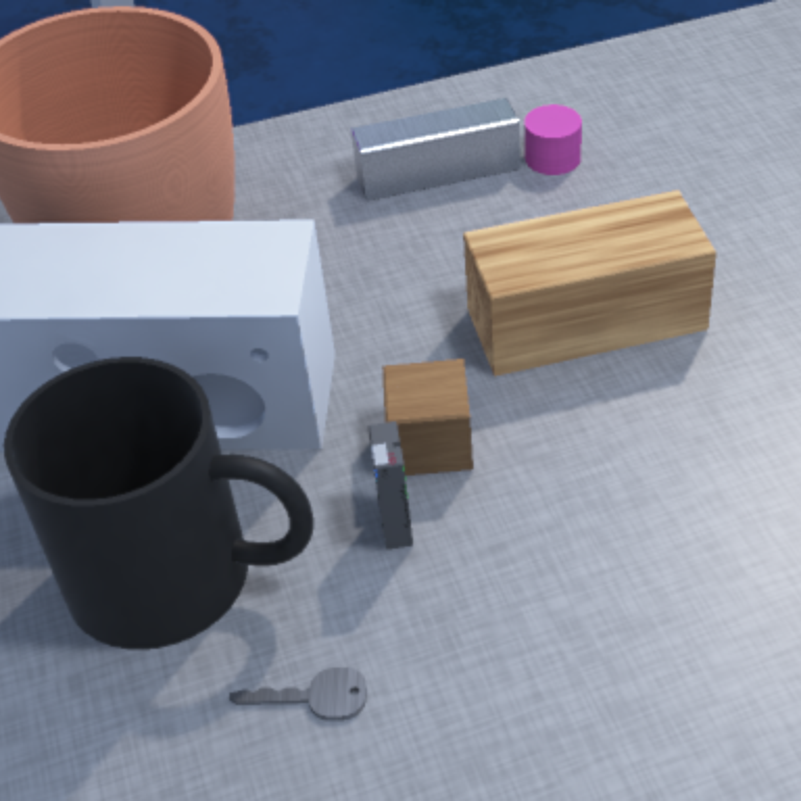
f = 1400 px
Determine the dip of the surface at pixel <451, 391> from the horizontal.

Approx. 0 deg

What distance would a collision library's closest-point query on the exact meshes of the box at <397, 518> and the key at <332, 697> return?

Approx. 63 mm

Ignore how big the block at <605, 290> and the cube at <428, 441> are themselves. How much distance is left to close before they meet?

Approx. 27 mm

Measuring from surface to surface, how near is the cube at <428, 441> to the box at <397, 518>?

Approx. 15 mm

